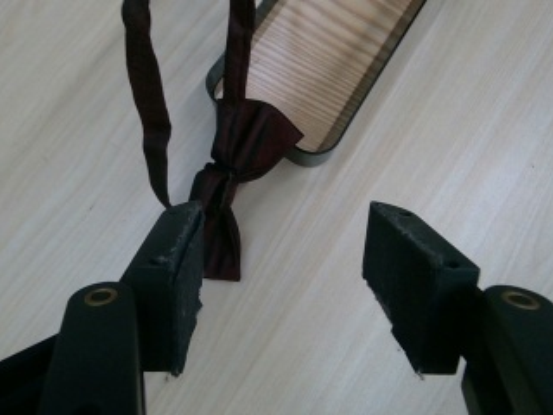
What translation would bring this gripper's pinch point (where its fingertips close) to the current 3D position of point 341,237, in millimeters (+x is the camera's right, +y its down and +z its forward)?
(42, 13, 147)

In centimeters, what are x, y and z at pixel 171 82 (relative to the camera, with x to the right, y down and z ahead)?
(-8.0, -9.5, 28.0)

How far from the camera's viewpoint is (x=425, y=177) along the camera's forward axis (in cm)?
27.2

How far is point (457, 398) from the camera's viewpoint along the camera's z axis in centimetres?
24.2

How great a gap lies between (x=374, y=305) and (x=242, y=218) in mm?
105

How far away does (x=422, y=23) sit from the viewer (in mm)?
298

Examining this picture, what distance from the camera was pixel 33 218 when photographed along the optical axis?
256mm

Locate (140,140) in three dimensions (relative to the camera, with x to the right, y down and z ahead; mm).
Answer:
(-100, -49, 270)

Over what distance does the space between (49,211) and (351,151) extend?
221mm

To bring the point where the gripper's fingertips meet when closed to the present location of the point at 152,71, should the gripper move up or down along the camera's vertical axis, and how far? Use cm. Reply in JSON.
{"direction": "up", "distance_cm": 6.2}

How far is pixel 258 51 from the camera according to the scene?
27.6cm

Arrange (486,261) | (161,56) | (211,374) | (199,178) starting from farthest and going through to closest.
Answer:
1. (161,56)
2. (486,261)
3. (211,374)
4. (199,178)

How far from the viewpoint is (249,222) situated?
261 millimetres

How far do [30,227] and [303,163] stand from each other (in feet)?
0.651

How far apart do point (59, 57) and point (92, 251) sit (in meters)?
0.156

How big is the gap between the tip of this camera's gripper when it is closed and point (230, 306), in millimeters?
151

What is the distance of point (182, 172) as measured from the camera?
26.7 centimetres

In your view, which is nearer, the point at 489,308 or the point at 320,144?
the point at 489,308

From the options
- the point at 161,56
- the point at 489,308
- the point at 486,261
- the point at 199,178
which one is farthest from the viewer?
the point at 161,56

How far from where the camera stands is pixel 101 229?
0.840ft

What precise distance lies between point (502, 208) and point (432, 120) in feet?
0.255

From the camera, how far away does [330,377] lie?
0.243 meters

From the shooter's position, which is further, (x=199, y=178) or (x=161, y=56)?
(x=161, y=56)

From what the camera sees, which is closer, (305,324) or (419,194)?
(305,324)

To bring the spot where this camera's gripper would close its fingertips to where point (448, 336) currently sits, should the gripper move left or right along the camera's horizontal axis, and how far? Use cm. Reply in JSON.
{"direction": "right", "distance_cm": 3.2}

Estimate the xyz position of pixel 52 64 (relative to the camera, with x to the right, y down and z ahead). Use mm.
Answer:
(-174, -111, 280)

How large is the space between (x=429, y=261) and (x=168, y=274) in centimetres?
5.1
